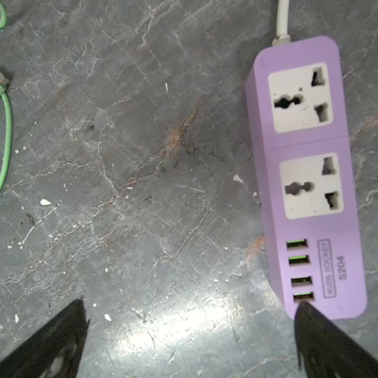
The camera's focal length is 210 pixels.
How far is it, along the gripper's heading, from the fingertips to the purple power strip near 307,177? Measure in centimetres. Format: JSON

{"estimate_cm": 5.4}

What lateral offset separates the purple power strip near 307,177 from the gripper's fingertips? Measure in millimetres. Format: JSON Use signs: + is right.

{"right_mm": 71}

